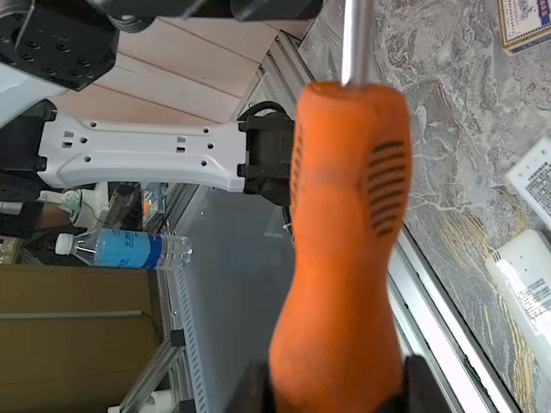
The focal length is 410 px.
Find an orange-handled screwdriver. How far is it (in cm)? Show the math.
Pixel: (336, 364)
Edges: (294, 152), (411, 157)
Apparent size = √((411 − 294)² + (157 − 152)²) = 117 px
Actual size ≈ 2.0 cm
Distance = focal length × actual size / apparent size = 410 × 2.0 / 117 = 7.0 cm
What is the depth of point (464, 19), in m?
0.45
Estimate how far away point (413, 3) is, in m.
0.51
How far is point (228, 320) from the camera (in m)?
0.67
